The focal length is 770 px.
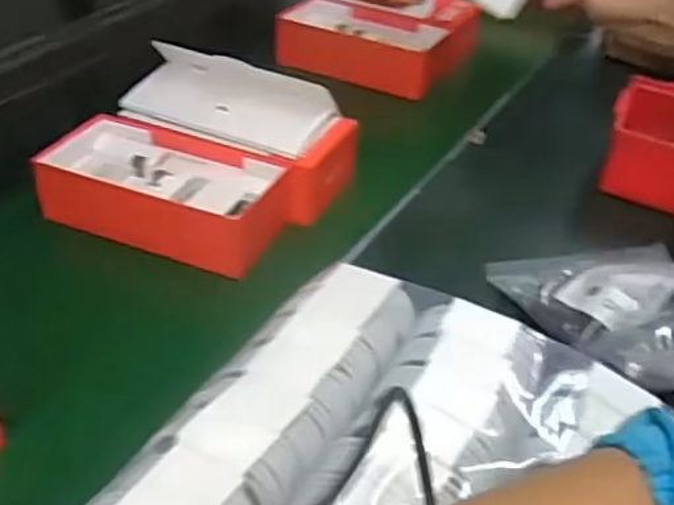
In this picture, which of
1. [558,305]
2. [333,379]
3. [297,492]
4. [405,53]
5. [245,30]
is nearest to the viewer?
[297,492]

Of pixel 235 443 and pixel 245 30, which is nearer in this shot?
pixel 235 443

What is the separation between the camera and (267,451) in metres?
0.32

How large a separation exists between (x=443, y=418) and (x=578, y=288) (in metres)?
0.22

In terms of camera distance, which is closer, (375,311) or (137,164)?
(375,311)

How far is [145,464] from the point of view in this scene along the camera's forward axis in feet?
1.03

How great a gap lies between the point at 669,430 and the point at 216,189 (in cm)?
40.9

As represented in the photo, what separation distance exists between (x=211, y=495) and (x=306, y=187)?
1.112 ft

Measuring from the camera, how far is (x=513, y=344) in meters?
0.38

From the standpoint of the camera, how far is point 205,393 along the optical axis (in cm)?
34.1

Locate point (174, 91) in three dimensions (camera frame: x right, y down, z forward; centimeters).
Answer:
(-13.7, -13.5, 65.4)

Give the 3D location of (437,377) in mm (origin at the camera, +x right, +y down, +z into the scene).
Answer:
(46, 58, 354)

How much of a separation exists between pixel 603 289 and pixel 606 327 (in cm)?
3.0

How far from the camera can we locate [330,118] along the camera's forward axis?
2.083 feet

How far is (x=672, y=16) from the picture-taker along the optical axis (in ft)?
1.62

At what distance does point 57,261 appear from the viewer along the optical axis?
55.9 centimetres

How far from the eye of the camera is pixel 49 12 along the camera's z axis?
140.8 centimetres

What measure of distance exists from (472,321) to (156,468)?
0.17 metres

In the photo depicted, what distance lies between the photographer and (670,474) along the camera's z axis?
0.786 ft

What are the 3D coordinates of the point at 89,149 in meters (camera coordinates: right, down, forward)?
(-0.203, -0.084, 0.634)

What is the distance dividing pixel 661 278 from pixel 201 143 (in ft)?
1.20

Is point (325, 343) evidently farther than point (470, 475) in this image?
Yes

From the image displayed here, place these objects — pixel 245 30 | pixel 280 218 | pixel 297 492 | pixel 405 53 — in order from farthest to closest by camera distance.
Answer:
pixel 245 30
pixel 405 53
pixel 280 218
pixel 297 492
